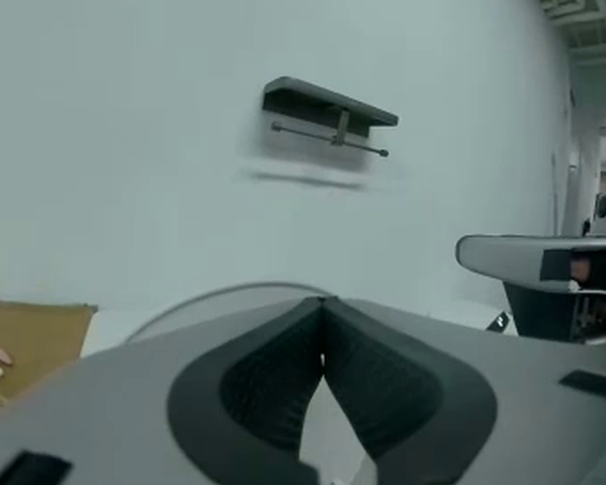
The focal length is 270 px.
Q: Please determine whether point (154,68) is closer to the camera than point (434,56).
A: Yes
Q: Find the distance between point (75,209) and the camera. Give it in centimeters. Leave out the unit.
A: 37.3
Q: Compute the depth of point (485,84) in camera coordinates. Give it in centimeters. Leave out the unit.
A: 81.4
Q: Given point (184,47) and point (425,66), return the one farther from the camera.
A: point (425,66)
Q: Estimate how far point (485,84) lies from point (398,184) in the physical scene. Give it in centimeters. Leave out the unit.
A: 66.7
